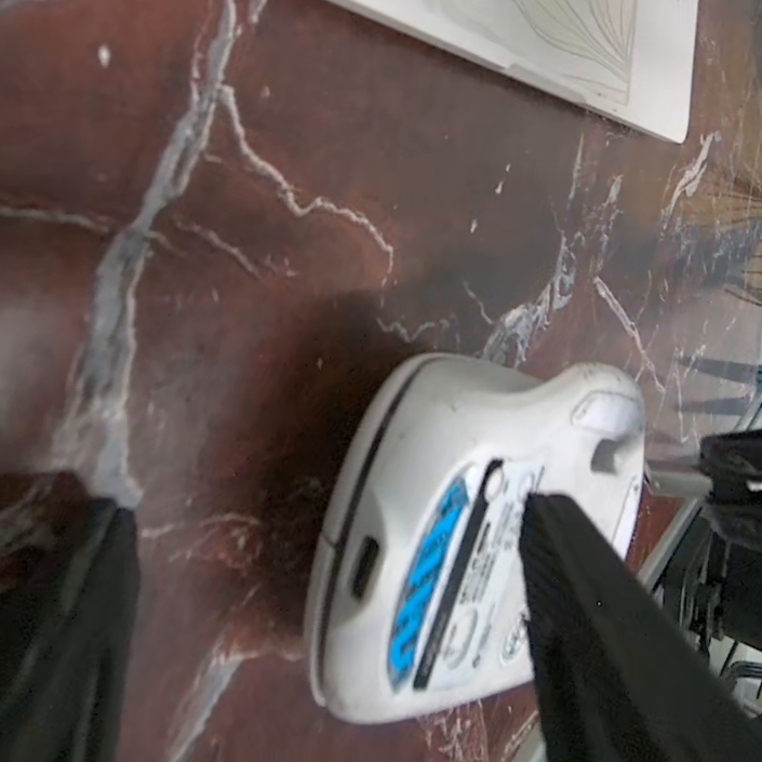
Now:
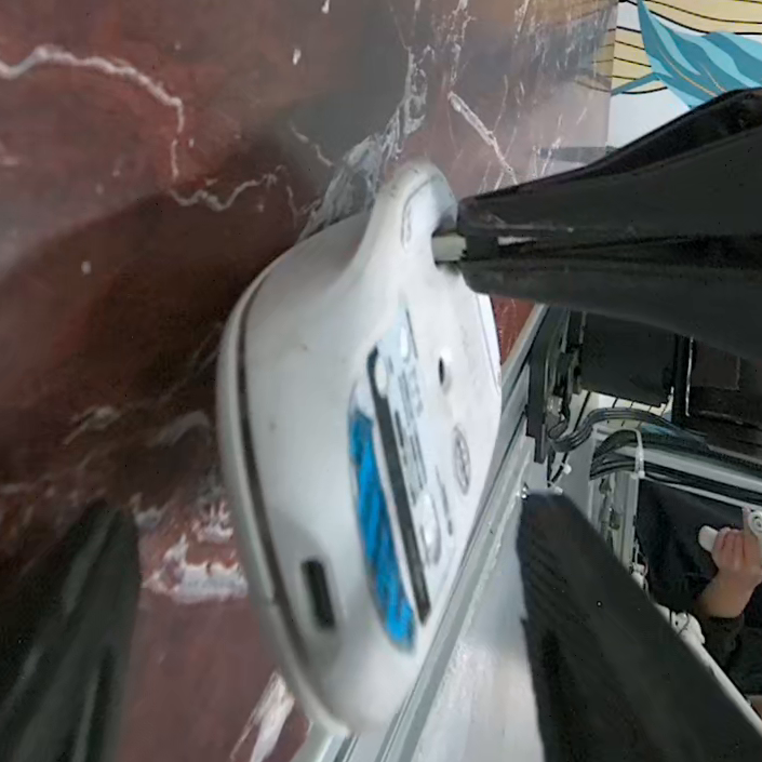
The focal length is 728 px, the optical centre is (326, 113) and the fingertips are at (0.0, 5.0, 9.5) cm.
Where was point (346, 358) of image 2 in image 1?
[473, 442]
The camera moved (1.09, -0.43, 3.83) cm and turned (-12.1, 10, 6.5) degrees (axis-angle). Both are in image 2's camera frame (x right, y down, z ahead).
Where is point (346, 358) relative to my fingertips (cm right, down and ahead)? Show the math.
Same point in image 1: (473, 442)
Lens distortion: small, but non-square pixels can throw off triangulation
Estimated depth ~ 10.4 cm
Right of the camera ~ 0.3 cm
Down from the camera ~ 3.3 cm
From the fingertips = (right, down, depth) - fingertips = (0.3, 3.3, 10.4) - (0.0, 5.0, 9.5) = (0.3, -1.7, 0.9) cm
Between the fingers? no
